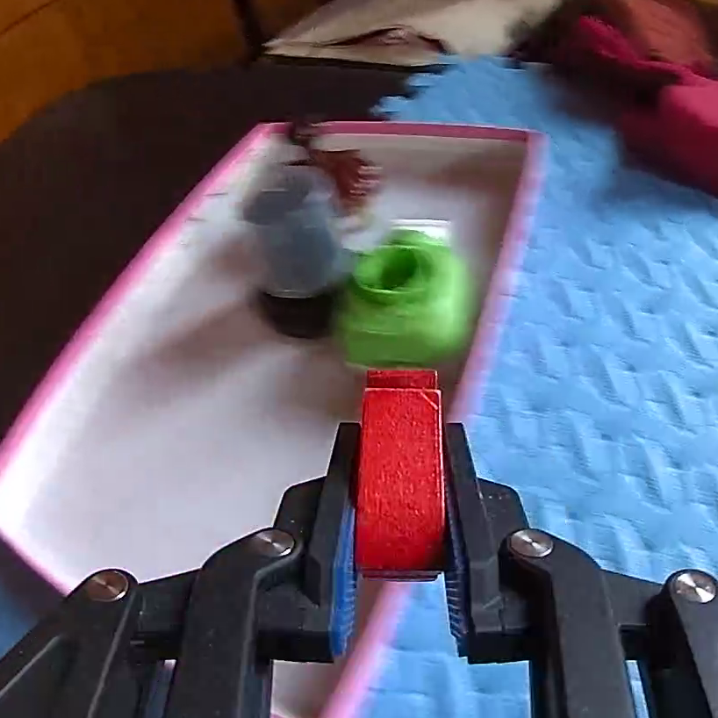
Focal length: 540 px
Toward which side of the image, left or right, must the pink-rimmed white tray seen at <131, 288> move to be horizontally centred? right
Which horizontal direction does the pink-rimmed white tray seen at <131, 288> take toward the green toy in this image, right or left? right
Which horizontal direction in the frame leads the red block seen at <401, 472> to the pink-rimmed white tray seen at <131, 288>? left
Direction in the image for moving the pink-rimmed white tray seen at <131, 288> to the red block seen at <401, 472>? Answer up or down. down
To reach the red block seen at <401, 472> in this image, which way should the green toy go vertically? down
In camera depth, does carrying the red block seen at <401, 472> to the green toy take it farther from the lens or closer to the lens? farther
